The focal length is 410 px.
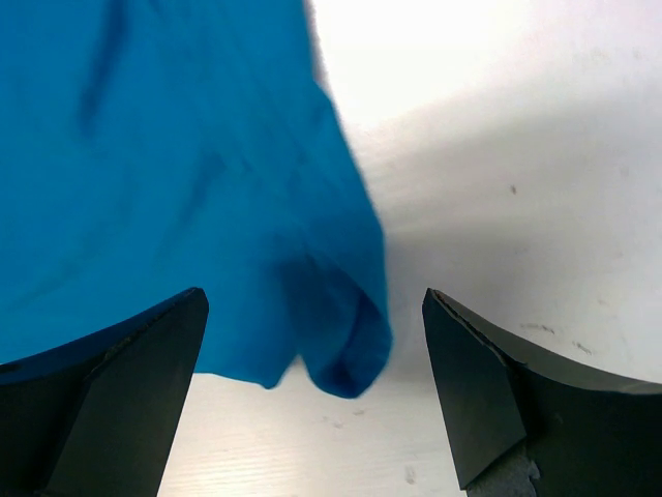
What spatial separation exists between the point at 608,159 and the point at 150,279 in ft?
0.70

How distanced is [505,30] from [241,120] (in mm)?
107

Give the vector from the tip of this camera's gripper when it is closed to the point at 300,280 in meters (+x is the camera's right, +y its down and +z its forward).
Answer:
(-0.008, -0.005, 0.042)

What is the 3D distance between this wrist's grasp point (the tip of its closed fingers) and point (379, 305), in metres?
0.05

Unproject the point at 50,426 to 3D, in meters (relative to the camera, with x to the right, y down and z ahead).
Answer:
(-0.047, 0.029, 0.068)

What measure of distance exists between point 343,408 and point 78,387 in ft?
0.55

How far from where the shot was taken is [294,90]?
0.16 metres

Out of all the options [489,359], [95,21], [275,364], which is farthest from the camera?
[275,364]

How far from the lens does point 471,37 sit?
0.487 feet

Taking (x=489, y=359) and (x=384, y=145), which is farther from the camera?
(x=384, y=145)

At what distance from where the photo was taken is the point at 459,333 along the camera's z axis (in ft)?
0.36

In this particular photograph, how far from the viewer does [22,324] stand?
0.736 ft

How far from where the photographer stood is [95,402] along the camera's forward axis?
3.16 inches

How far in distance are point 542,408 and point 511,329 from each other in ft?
0.42

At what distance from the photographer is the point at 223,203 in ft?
0.61

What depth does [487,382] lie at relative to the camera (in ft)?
0.30

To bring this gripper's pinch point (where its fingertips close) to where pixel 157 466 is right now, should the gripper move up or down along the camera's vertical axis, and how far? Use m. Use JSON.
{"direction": "down", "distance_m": 0.041}

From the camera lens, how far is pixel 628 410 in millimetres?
49

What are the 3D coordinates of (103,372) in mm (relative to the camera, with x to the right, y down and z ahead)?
(-47, 24, 83)

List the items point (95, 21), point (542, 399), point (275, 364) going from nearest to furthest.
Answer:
point (542, 399) → point (95, 21) → point (275, 364)

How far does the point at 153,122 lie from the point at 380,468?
0.714 ft

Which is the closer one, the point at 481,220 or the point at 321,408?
the point at 481,220

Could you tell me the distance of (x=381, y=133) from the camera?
166mm

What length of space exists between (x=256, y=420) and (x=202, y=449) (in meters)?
0.05

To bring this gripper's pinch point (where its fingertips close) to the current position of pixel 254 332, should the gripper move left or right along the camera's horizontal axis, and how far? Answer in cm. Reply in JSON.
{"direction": "left", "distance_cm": 3.3}

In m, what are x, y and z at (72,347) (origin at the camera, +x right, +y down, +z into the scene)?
(-0.057, 0.020, 0.089)
